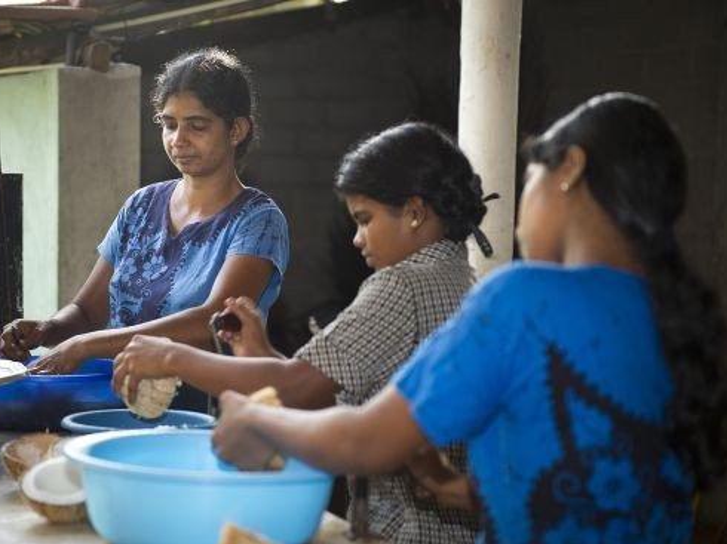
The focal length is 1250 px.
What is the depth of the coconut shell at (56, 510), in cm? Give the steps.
Edges: (20, 497), (84, 501)
True span ≈ 10.6 cm
Span in pixels = √((84 − 20)² + (501 − 497)²) = 64 px
Distance from the camera = focal length × true span ÷ span in pixels = 1250 × 10.6 ÷ 64 = 207.0 cm
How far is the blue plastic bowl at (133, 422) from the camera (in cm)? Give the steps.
Edges: (60, 423), (212, 416)
True span ≈ 32.4 cm
Span in pixels = √((212 − 60)² + (423 − 416)²) = 152 px
Distance from the camera = focal length × true span ÷ span in pixels = 1250 × 32.4 ÷ 152 = 266.4 cm
